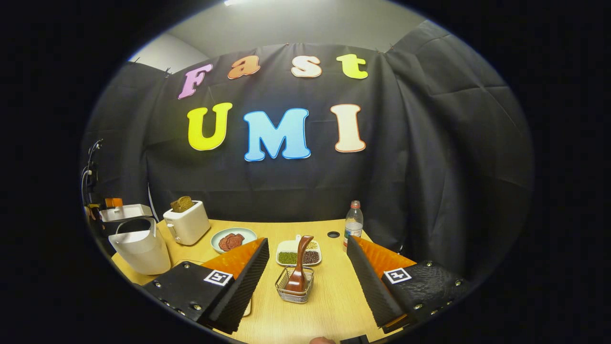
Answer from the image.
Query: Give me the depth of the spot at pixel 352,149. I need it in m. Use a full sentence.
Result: The spot at pixel 352,149 sits 0.798 m from the camera.
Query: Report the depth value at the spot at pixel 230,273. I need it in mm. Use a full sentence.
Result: The spot at pixel 230,273 appears at a camera distance of 72 mm.
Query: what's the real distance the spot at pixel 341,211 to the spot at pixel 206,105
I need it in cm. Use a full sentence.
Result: A straight line from the spot at pixel 341,211 to the spot at pixel 206,105 would be 116.5 cm long.
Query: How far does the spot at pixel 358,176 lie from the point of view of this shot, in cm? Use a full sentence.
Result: The camera sees the spot at pixel 358,176 at a depth of 81.8 cm.
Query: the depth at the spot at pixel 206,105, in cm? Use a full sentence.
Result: The range from the camera to the spot at pixel 206,105 is 77.1 cm.
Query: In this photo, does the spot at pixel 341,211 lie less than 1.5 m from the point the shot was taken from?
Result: yes
